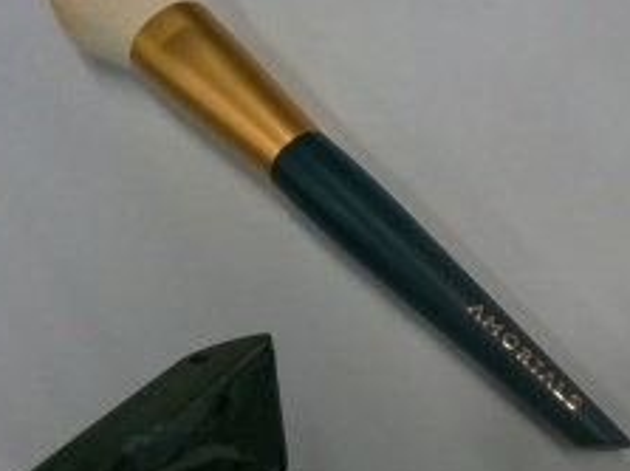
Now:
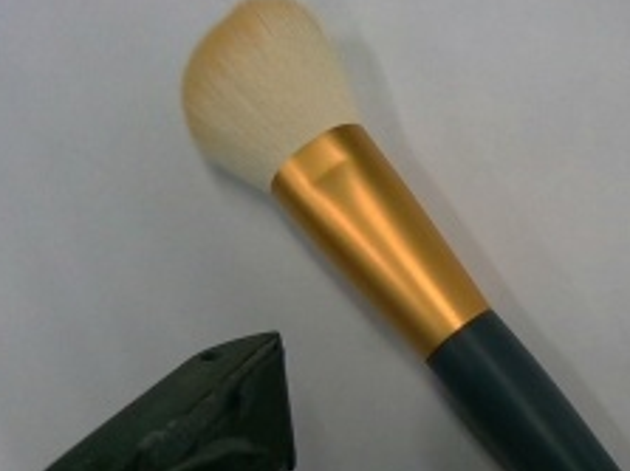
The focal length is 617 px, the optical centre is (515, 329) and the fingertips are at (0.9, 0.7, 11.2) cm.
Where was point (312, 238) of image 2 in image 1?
[174, 100]
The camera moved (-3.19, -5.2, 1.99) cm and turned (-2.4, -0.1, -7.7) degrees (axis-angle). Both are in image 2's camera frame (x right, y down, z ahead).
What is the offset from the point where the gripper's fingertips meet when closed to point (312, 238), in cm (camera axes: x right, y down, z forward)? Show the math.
In image 1: (174, 100)
Lens distortion: small
With the camera's turn undone = (174, 100) rotated by (2.4, 0.1, 7.7) degrees = (205, 26)
Shift in y = 26 - 238 = -212 px
Pixels from centre = 26 - 329 = -303 px
Depth = (focal length * move down - pixels from centre * move ahead) / shift = (617 * (-5.2) - (-303) * 1.99) / (-212) = (-3208.4 - (-602.97)) / (-212) = -2605.43 / (-212) = 12.3 cm
Right of the camera = (x - centre x) * depth / focal length = (312 - 515) * 12.3 / 617 = -4.0 cm
Down from the camera = (y - centre y) * depth / focal length = (238 - 329) * 12.3 / 617 = -1.8 cm
From the fingertips = (right, down, depth) - fingertips = (-4.0, -1.8, 12.3) - (0.9, 0.7, 11.2) = (-4.9, -2.5, 1.1) cm
Between the fingers? no
